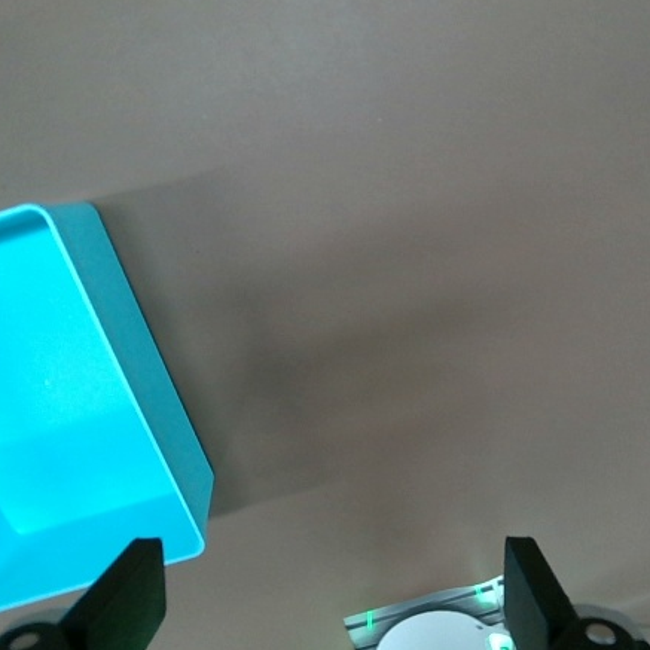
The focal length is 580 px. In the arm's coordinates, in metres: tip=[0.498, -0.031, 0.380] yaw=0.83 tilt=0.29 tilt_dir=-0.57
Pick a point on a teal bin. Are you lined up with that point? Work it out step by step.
Teal bin: at (143, 368)
Spot straight below the gripper: (337, 242)
Gap right in the picture ≈ -0.172 m
Gap up in the picture ≈ -0.090 m
Picture right, in the arm's axes = (cos(yaw), sin(yaw)) = (cos(0.83), sin(0.83)) = (0.675, 0.738)
Picture up, in the arm's axes = (-sin(yaw), cos(yaw)) = (-0.738, 0.675)
Move = gap right × picture right + gap up × picture up = -0.172 × (0.675, 0.738) + (-0.090) × (-0.738, 0.675) = (-0.050, -0.188) m
Target = tip + move = (0.498, -0.031) + (-0.050, -0.188) = (0.448, -0.219) m
Distance to move = √((-0.050)² + (-0.188)²) = 0.195 m
Lined up (within 0.02 m)? 0.195 ≥ 0.02, so no
